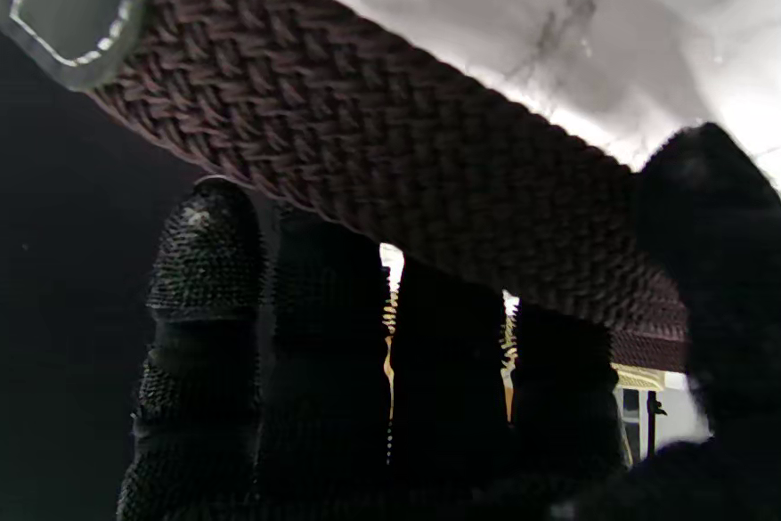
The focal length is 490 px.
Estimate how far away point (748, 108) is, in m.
0.145
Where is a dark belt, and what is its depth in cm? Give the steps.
Location: (248, 74)
Edge pixels: (286, 200), (383, 29)
Apparent span = sqrt((383 - 286)^2 + (200 - 29)^2) = 197 px
Real span: about 3.2 cm
Distance from the camera = focal length * real span / apparent span = 490 * 3.2 / 197 = 8.0 cm
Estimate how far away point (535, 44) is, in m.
0.133
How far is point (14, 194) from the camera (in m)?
0.150
